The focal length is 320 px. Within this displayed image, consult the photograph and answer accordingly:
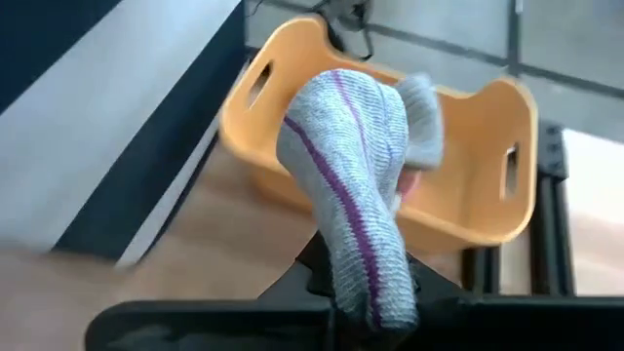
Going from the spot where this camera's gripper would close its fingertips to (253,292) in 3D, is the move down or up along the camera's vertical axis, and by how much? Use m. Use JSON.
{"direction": "down", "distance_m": 0.065}

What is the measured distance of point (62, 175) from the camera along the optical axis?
140mm

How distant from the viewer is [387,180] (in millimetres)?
95

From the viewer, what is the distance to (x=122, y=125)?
16.6cm

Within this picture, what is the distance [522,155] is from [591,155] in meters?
0.152

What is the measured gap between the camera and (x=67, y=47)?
0.124 m

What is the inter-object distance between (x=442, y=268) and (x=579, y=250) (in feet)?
0.378

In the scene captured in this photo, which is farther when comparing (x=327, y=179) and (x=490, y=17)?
(x=490, y=17)

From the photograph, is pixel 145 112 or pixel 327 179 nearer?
pixel 327 179

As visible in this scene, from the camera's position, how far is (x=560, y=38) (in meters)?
1.545

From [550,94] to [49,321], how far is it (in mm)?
1732

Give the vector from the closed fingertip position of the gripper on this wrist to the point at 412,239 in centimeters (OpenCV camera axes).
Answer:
(5.6, 2.6, 11.0)

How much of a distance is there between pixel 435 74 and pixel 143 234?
4.620 ft

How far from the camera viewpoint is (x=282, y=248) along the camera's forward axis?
0.785 feet

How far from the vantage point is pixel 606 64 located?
1.471 m

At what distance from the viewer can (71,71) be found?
0.424 feet

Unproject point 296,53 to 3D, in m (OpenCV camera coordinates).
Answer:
(-0.018, -0.107, 0.273)

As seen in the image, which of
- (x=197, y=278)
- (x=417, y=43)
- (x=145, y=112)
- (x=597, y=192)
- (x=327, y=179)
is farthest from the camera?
(x=417, y=43)

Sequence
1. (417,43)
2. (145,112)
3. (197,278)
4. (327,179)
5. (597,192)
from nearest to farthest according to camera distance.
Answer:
(327,179)
(145,112)
(197,278)
(597,192)
(417,43)

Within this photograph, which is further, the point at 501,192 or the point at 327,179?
the point at 501,192

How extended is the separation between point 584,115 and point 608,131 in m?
0.107

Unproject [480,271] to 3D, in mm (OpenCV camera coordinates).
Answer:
(114, 67, 221)

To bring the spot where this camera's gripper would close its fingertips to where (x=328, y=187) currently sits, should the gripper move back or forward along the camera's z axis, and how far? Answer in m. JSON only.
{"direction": "back", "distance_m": 0.030}

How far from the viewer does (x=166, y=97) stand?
0.642 ft

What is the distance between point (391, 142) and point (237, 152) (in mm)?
123

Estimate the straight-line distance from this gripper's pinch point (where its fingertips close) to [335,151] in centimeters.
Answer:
3.8

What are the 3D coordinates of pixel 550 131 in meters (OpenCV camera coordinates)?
(0.199, -0.039, 0.268)
